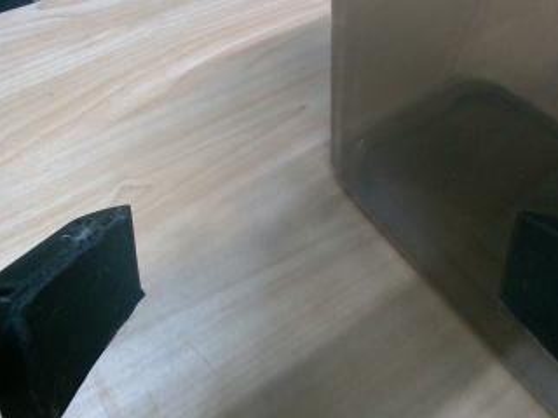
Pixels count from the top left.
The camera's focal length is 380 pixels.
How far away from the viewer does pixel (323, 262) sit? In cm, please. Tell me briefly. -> Seen from the camera, pixel (323, 262) lies at a depth of 16.1 centimeters.
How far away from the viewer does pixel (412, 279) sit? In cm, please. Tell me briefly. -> Seen from the camera, pixel (412, 279) lies at a depth of 15.7 centimeters.
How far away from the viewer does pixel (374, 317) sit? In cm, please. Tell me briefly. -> Seen from the camera, pixel (374, 317) lies at a depth of 14.8 centimeters.
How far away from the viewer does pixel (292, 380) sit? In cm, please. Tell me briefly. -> Seen from the camera, pixel (292, 380) lies at a depth of 13.7 centimeters.
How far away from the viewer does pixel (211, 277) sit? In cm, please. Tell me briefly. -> Seen from the camera, pixel (211, 277) lies at a depth of 15.8 centimeters.
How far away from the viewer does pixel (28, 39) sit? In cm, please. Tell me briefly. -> Seen from the camera, pixel (28, 39) lies at a depth of 24.7 centimeters.
